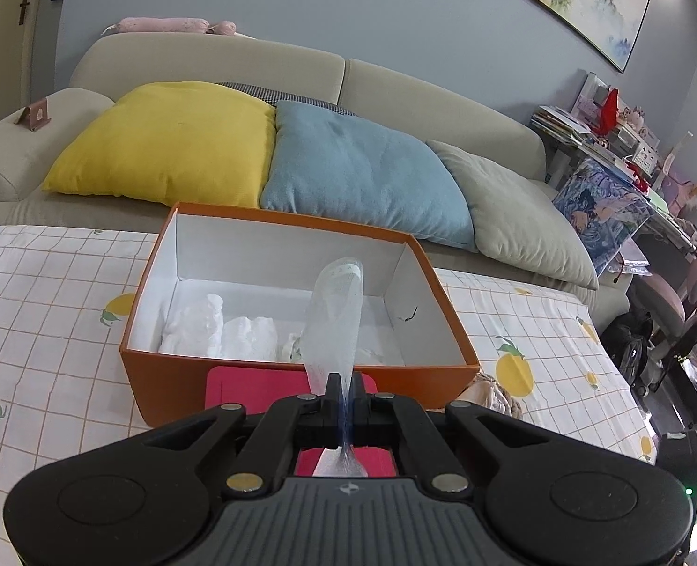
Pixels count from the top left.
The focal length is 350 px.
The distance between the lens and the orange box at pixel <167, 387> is 22 cm.
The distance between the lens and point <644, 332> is 88 cm.
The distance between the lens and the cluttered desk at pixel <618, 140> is 124 cm.
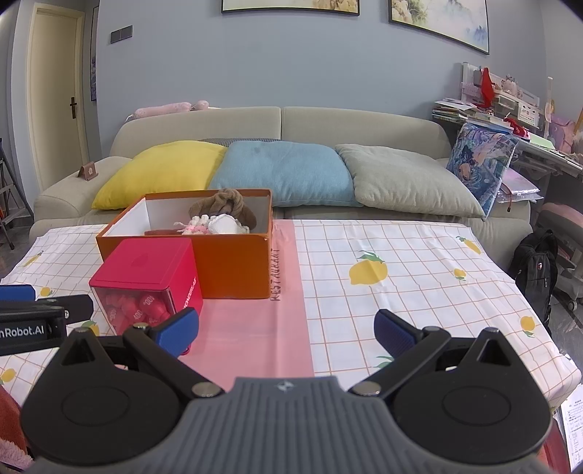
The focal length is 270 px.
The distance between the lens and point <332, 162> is 80 cm.
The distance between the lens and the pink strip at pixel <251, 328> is 38 cm.
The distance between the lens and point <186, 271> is 34 cm.
